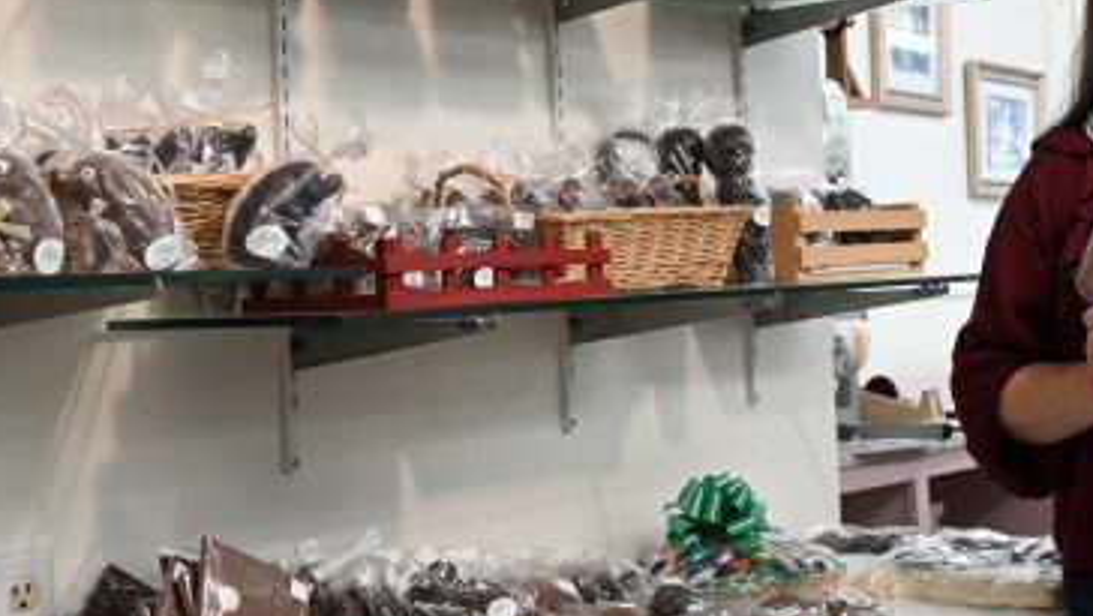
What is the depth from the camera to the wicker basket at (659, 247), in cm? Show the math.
Edges: (538, 220), (752, 216)
True span across the line of sight ≈ 26.4 cm
Span in pixels = √((752 - 538)² + (220 - 216)²) = 214 px
Focal length ≈ 1740 px
Distance from the camera = focal length × true span / span in pixels = 1740 × 26.4 / 214 = 214.7 cm
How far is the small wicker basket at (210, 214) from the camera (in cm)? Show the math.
Edges: (206, 173), (206, 266)
True span across the line of sight ≈ 9.0 cm
Span in pixels = 266 - 173 = 93 px
Distance from the camera = focal length × true span / span in pixels = 1740 × 9.0 / 93 = 168.4 cm
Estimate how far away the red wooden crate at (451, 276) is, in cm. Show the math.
Edges: (249, 283), (610, 264)
True span across the line of sight ≈ 38.5 cm
Span in pixels = √((610 - 249)² + (283 - 264)²) = 361 px
Distance from the camera = focal length × true span / span in pixels = 1740 × 38.5 / 361 = 185.6 cm
